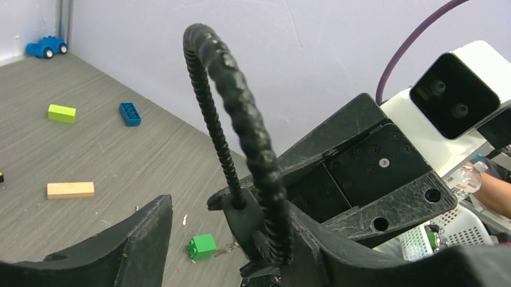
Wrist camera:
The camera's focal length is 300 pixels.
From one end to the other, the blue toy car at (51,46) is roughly 94 mm.
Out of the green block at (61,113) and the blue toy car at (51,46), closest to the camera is the green block.
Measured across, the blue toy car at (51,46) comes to 59 mm.
